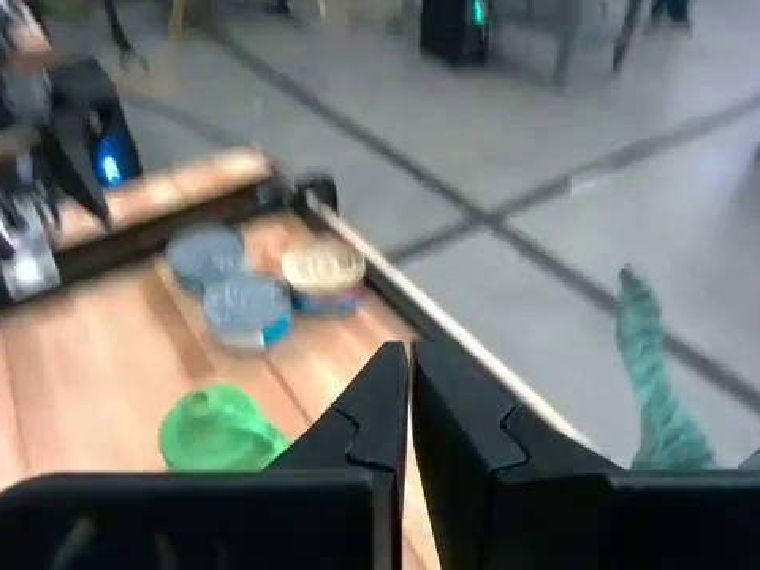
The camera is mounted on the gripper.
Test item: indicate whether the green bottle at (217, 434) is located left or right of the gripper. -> Left
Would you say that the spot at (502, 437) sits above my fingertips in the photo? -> No
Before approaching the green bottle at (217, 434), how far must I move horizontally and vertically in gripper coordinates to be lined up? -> 7.8cm left, 8.9cm down
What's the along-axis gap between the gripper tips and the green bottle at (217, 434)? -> 9.5cm
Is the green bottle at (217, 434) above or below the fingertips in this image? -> Below
